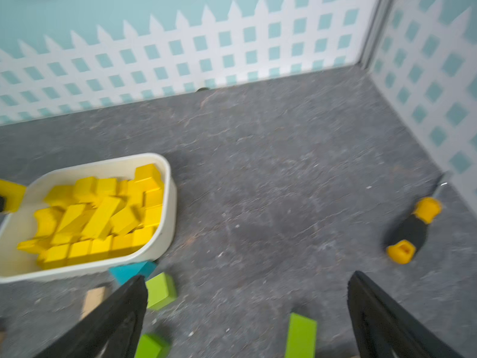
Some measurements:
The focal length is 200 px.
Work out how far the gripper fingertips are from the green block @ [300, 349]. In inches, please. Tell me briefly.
Distance from the fingertips to the green block @ [300, 349]: 7.1 inches.
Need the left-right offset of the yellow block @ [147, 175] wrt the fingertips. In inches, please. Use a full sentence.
The side offset from the fingertips to the yellow block @ [147, 175] works out to 6.4 inches left.
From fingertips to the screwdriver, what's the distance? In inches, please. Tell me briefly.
Distance from the fingertips to the screwdriver: 10.9 inches.
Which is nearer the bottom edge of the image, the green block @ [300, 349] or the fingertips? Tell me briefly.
The green block @ [300, 349] is nearer the bottom of the image than the fingertips.
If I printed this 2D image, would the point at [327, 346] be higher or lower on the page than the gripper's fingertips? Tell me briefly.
The point at [327, 346] is lower in the 2D image.
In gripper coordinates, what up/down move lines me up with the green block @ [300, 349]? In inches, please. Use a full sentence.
The up/down move of the end effector in its own frame that lines it up with the green block @ [300, 349] is 6.4 inches down.
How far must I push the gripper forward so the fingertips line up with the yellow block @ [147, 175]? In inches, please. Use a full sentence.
Looking down the gripper's axis, the fingertips are behind the yellow block @ [147, 175] by 9.3 inches.
